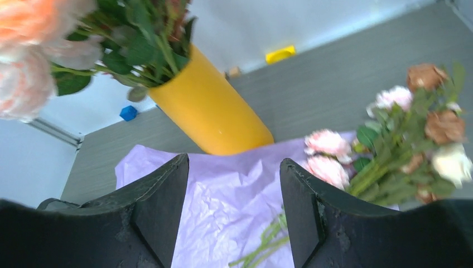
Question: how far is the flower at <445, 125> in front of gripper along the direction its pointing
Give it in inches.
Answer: 4.5 in.

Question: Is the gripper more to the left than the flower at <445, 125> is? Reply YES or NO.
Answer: YES.

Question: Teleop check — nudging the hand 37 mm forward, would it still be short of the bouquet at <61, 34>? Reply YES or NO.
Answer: YES.

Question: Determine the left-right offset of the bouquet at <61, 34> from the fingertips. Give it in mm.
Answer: 104 mm to the left.

